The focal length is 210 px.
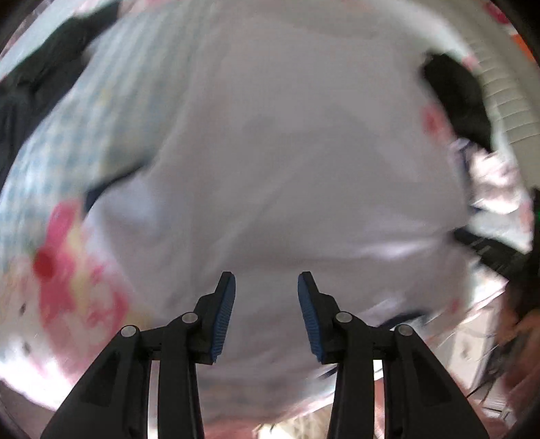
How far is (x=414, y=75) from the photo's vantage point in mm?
333

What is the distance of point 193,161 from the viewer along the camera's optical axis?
6.92 inches

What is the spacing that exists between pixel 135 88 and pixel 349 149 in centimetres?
26.4

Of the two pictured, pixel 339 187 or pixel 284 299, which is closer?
pixel 284 299

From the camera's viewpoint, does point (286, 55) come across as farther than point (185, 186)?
Yes

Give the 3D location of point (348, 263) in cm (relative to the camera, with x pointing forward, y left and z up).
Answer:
(19.4, -7.7, -4.2)

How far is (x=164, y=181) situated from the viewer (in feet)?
0.544

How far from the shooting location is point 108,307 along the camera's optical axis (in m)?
0.132

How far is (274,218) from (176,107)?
154 millimetres

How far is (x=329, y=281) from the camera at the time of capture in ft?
0.609

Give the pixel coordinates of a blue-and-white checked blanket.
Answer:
[40, 156]

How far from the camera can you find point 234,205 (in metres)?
0.178

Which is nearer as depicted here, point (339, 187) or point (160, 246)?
point (160, 246)

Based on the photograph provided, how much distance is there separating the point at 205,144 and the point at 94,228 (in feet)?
0.429

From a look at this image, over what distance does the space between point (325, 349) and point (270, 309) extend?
0.362 ft

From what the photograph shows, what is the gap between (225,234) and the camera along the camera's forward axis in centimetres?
17.1

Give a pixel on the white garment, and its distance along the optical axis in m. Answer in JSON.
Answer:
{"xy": [290, 160], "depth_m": 0.199}

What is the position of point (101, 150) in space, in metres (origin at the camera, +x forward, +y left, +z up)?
(0.152, 0.168, 0.071)

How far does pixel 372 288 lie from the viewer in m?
0.197

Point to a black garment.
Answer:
[457,98]
